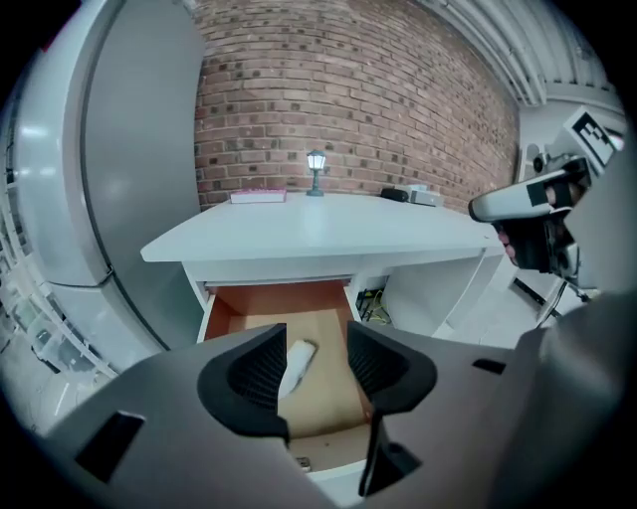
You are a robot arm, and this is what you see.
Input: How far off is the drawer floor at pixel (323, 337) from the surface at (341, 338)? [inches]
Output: 1.7
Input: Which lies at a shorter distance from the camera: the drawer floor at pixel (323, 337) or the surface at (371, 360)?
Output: surface at (371, 360)
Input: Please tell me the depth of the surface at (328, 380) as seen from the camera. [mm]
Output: 259
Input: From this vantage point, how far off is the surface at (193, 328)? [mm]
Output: 431
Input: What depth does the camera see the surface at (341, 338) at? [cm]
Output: 33.2
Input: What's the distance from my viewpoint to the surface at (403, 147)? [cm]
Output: 67.7
